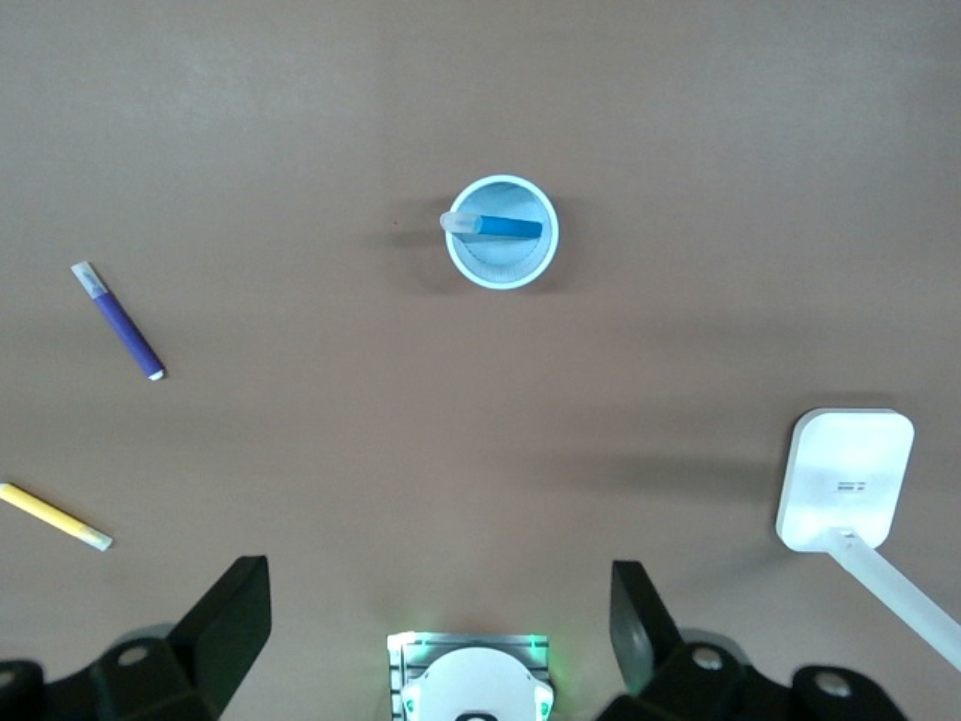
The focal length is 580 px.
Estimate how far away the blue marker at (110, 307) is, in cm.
55.5
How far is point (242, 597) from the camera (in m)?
0.133
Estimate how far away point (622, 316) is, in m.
0.583
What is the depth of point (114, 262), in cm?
57.2
